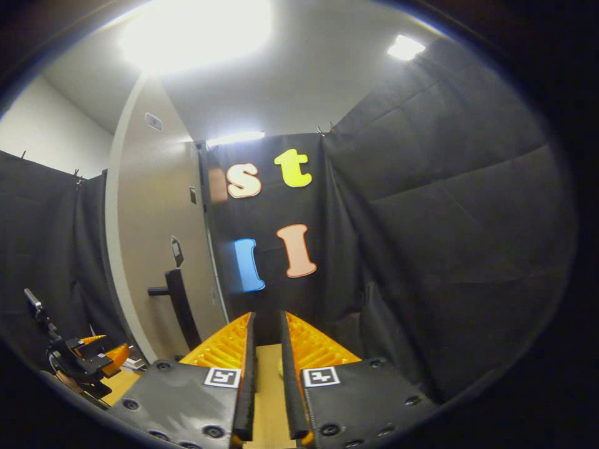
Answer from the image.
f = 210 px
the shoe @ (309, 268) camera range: Not in view
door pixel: (146, 231)
